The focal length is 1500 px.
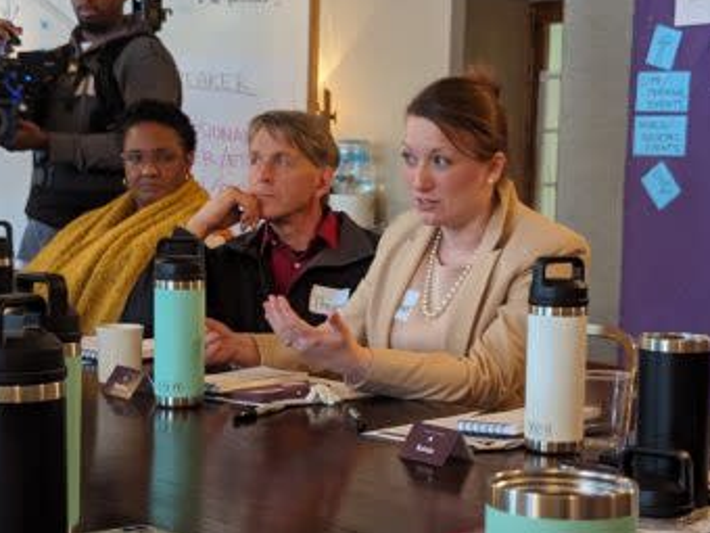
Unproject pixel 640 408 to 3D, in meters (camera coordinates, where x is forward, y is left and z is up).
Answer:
(1.72, -0.33, -0.16)

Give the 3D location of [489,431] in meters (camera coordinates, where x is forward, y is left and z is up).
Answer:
(2.07, -0.19, -0.23)

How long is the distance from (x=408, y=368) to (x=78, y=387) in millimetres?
994

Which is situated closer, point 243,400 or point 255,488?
point 255,488

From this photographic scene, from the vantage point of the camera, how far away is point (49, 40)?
653 centimetres

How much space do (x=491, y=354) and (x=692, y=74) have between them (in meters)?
2.71

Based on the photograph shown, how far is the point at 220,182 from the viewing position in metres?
7.10

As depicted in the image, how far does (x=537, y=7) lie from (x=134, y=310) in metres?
5.21

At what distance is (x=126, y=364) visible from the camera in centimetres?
251

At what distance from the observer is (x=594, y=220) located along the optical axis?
5.44 meters

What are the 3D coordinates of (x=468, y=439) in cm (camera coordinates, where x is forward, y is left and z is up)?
(206, -16, -24)

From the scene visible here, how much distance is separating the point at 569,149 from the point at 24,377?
14.8 feet

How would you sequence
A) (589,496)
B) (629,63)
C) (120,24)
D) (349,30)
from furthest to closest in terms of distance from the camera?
(349,30) → (629,63) → (120,24) → (589,496)

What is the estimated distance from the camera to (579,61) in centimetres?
545

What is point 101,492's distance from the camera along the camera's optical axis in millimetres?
1687

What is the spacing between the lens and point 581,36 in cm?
542

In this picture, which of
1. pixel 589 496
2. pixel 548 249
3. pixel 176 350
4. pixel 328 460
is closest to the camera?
pixel 589 496

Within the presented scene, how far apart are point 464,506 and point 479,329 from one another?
109 centimetres

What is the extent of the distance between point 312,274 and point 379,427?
1283mm

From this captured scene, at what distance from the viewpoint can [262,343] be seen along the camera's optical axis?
9.40ft

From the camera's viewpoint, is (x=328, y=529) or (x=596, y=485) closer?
(x=596, y=485)

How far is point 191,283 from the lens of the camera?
2275 millimetres

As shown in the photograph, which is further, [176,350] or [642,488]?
[176,350]
